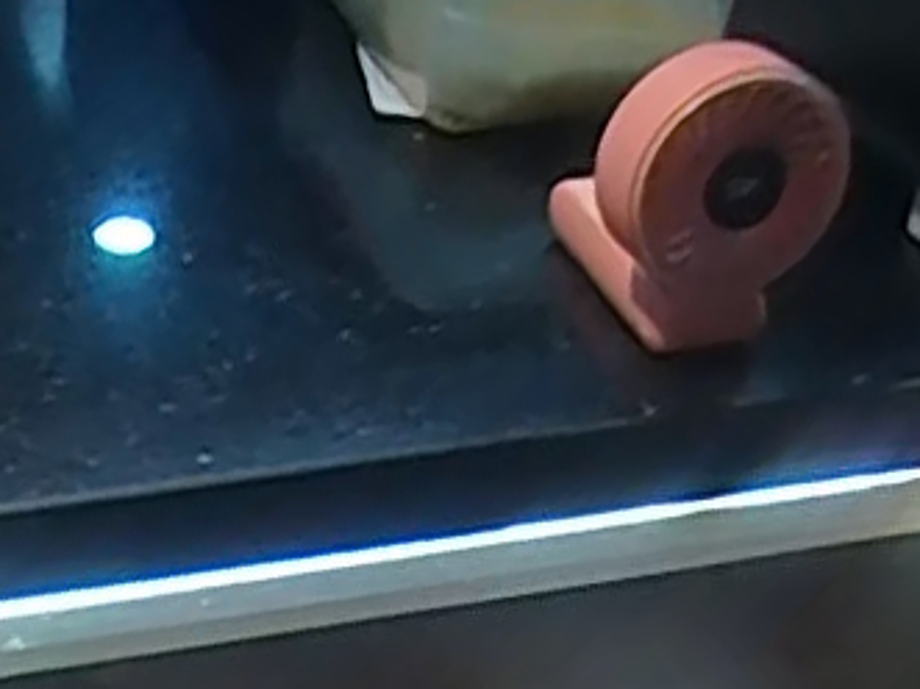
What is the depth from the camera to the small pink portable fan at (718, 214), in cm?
57.8
